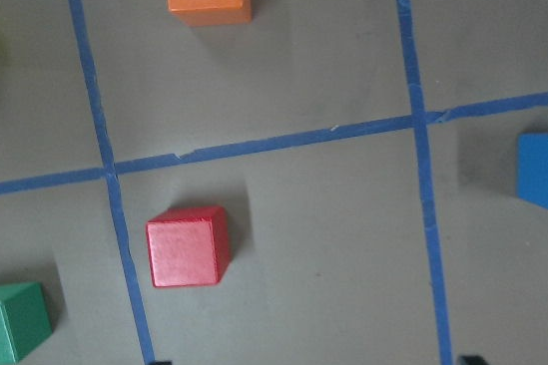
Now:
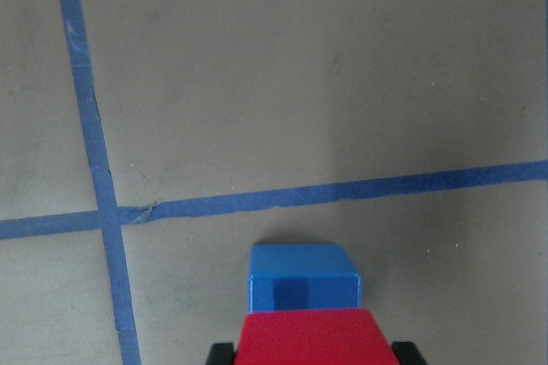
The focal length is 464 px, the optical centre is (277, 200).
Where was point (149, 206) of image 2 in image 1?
[447, 110]
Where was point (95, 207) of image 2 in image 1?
[410, 113]
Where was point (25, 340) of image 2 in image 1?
[357, 210]
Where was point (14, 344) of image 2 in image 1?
[349, 213]
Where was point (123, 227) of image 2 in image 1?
[428, 126]
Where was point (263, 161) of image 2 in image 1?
[528, 73]
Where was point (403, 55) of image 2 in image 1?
out of view
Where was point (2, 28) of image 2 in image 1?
out of view
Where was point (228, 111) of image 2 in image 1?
[504, 39]
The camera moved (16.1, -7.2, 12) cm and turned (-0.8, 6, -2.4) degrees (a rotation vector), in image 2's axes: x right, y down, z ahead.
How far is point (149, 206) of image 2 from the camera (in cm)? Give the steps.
Match in image 1: (447, 110)
Lens distortion: small
With the camera's turn undone = (447, 110) rotated by (0.8, -6, 2.4) degrees = (398, 112)
Disparity in x = 398 − 149 = 249 px
Pixels from centre = 398 − 277 = 121 px
Depth = (focal length × move right − pixels from centre × move ahead) ÷ disparity = (464 × 16.1 − 121 × 12) ÷ 249 = (7470.4 − 1452) ÷ 249 = 6018.4 ÷ 249 = 24.2 cm
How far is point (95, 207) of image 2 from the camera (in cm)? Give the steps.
Match in image 1: (410, 113)
Lens distortion: small
With the camera's turn undone = (410, 113) rotated by (0.8, -6, 2.4) degrees = (363, 113)
Disparity in x = 363 − 95 = 268 px
Pixels from centre = 363 − 277 = 86 px
Depth = (focal length × move right − pixels from centre × move ahead) ÷ disparity = (464 × 16.1 − 86 × 12) ÷ 268 = (7470.4 − 1032) ÷ 268 = 6438.4 ÷ 268 = 24.0 cm
